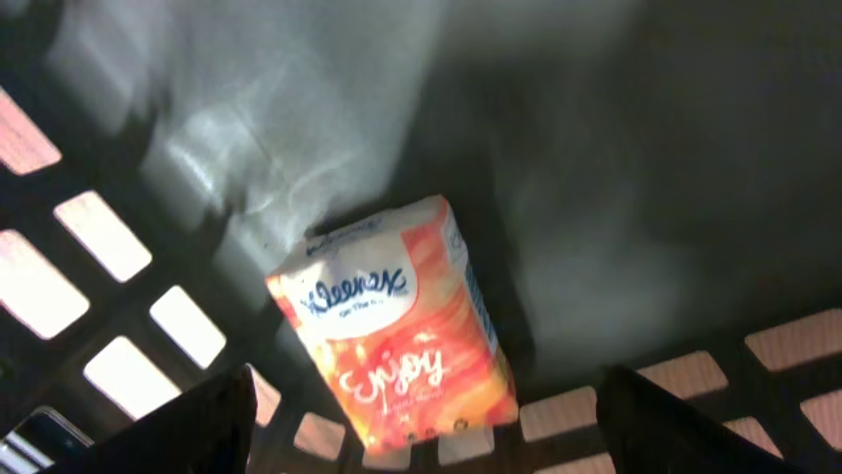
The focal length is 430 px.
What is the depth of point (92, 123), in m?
0.120
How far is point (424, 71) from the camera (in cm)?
11.7
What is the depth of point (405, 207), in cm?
12.5
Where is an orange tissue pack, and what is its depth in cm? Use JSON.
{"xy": [375, 291], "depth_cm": 11.2}
